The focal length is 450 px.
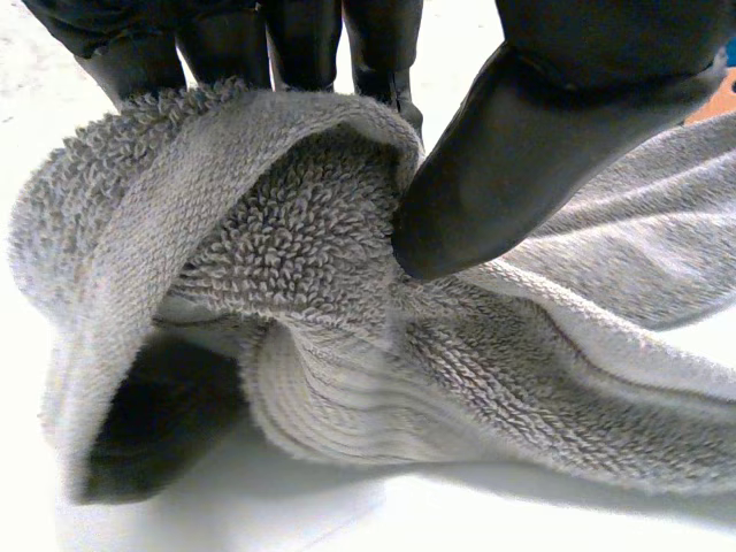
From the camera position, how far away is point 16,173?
1.628ft

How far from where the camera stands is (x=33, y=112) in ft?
1.609

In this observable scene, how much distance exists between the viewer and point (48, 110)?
497 millimetres

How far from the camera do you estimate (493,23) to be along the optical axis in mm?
802

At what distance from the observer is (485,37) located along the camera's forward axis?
0.801 meters

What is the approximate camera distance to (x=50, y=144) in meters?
0.505
